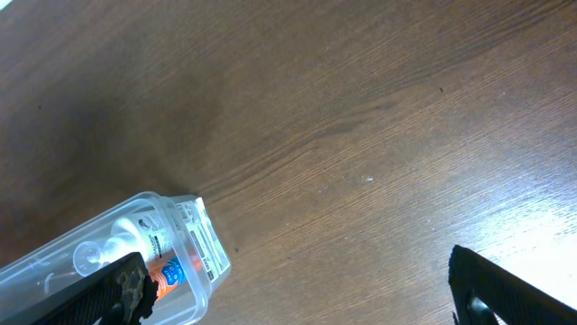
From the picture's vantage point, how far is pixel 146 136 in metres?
0.389

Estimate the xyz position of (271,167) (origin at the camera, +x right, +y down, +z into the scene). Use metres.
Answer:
(-0.017, 0.007, 0.355)

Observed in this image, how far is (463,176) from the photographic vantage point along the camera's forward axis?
0.312 m

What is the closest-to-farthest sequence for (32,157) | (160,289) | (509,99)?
(160,289)
(509,99)
(32,157)

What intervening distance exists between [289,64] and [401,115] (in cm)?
14.2

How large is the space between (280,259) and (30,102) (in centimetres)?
43.1

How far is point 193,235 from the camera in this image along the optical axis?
12.21 inches

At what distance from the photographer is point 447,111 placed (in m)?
0.316

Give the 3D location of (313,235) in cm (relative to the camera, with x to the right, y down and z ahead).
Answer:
(3.2, 8.7, 34.5)

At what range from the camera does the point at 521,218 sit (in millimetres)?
302

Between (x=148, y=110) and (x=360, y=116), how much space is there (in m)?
0.274

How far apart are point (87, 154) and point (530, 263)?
0.556m

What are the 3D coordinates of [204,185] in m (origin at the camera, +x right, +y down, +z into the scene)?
(-0.104, 0.031, 0.373)

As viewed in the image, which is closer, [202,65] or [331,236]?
[331,236]

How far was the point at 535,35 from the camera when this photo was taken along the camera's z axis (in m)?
0.299

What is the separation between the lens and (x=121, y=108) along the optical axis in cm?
39.7

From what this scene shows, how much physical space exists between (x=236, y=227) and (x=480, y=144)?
0.291m

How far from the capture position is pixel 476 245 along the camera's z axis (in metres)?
0.311

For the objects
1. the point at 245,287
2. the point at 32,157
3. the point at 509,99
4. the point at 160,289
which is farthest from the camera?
the point at 32,157

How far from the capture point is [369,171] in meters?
0.332

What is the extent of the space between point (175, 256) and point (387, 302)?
0.238m

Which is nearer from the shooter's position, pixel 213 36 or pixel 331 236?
pixel 331 236

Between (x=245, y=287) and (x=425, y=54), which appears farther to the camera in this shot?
(x=245, y=287)
